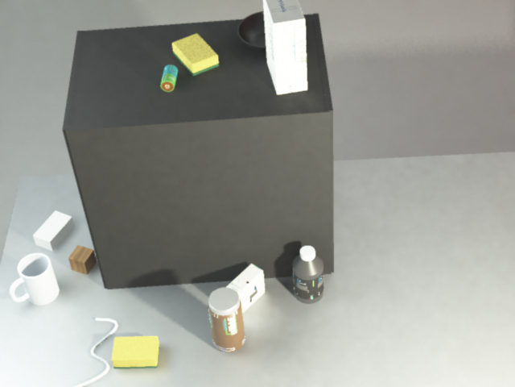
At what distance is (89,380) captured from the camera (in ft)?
6.387

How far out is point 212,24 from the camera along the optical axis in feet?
6.571

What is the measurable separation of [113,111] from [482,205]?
2.956 feet

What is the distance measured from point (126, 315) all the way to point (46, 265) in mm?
210

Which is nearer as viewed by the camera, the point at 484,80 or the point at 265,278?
the point at 265,278

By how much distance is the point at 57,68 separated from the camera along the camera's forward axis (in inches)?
144.96

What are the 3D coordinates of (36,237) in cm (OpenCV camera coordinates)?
(-49.9, 9.9, 220.0)

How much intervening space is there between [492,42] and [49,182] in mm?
1953

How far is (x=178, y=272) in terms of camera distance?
2087 millimetres

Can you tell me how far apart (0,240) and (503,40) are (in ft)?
6.427

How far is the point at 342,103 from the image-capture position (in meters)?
3.439

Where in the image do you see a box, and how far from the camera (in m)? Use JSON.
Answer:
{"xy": [249, 285], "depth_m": 2.018}

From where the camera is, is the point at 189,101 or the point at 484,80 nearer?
the point at 189,101

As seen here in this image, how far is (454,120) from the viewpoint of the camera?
10.962 ft

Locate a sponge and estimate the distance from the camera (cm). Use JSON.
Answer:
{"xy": [135, 352], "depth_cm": 195.6}

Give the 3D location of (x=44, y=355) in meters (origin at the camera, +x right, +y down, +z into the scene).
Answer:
(-0.438, 0.334, 2.003)

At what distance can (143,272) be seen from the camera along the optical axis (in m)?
2.084

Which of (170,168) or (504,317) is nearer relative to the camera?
(170,168)

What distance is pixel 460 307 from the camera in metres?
2.028
